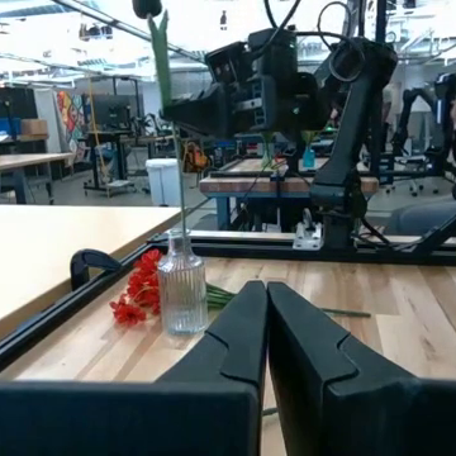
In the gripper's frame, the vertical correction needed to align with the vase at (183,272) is 15.1 centimetres down.
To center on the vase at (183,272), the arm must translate left.
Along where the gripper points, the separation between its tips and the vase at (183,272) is 33.3 centimetres.
